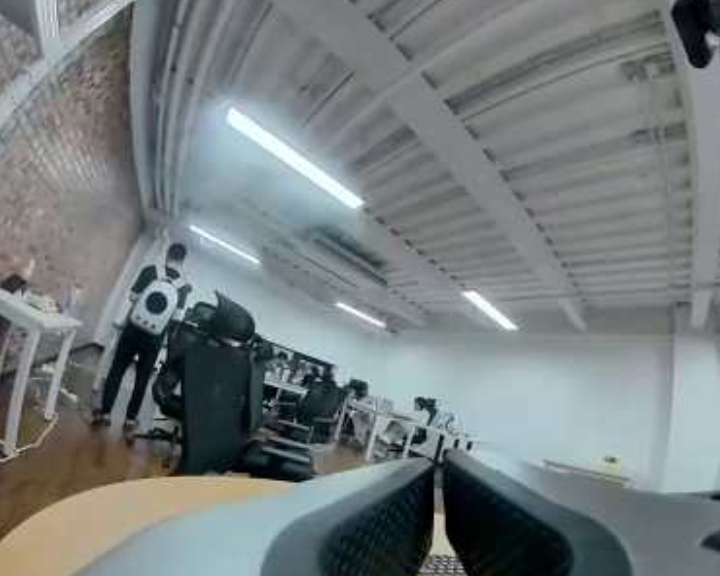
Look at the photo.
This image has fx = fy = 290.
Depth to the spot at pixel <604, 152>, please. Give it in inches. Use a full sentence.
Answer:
Along the camera's viewing axis, the spot at pixel <604, 152> is 61.5 inches out.
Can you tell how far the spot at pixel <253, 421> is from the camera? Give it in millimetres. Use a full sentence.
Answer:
The z-distance from the camera to the spot at pixel <253, 421> is 1707 millimetres.
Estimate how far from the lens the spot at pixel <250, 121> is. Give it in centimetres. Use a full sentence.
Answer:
In camera coordinates, the spot at pixel <250, 121> has a depth of 193.8 centimetres.
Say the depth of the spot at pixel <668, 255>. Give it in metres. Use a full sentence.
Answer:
Along the camera's viewing axis, the spot at pixel <668, 255> is 1.930 metres out.
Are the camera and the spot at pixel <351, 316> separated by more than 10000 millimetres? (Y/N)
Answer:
N
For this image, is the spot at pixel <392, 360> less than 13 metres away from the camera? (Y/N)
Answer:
Y
